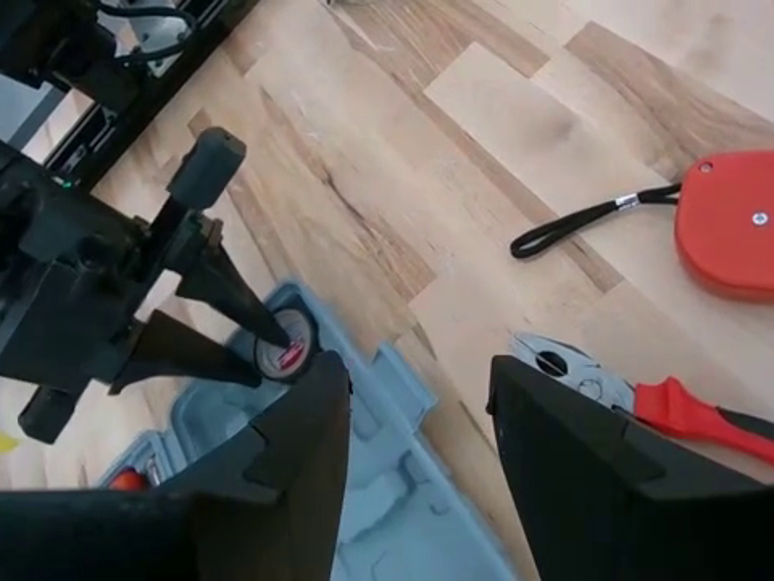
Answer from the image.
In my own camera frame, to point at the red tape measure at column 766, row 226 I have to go up.
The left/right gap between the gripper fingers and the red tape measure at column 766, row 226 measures 133mm right.
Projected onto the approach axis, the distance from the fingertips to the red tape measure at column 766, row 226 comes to 92mm.
